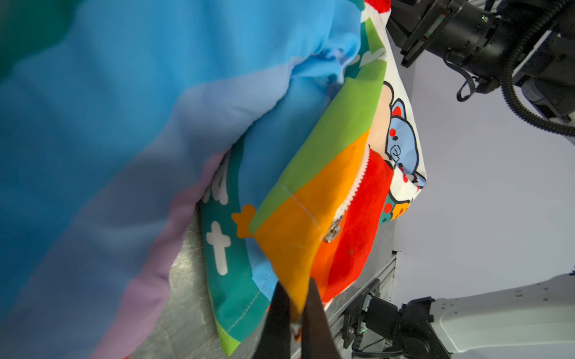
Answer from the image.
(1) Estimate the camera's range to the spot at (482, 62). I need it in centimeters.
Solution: Looks like 25.1 centimeters.
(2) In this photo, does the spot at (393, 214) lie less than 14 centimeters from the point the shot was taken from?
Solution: no
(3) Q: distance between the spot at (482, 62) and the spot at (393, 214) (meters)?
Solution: Around 0.213 meters.
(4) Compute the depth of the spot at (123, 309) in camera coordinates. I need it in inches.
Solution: The camera is 3.5 inches from the spot at (123, 309).
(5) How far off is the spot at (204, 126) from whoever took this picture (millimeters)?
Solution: The depth is 85 millimeters.
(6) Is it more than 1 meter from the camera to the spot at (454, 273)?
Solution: no
